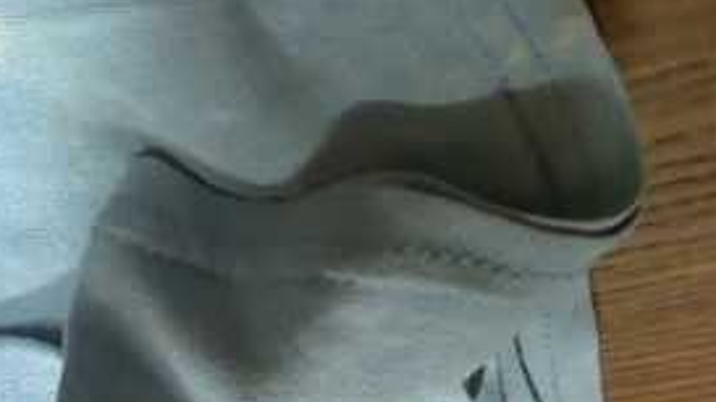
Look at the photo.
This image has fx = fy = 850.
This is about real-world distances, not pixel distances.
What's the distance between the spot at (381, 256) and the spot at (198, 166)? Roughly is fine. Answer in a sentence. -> My estimate is 4 cm.
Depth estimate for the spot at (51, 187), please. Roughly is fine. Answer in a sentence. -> I'd say 15 cm.
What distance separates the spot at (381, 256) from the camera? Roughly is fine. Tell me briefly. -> Depth: 13 cm.
